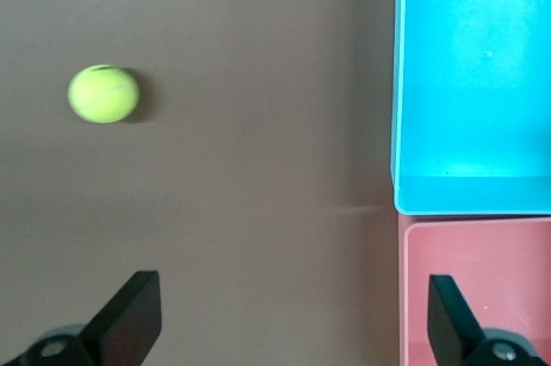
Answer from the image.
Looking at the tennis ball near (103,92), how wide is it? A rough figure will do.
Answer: 3 inches
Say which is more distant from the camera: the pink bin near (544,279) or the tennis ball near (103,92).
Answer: The pink bin
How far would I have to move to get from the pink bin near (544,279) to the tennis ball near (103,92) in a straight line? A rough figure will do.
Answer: 23 inches
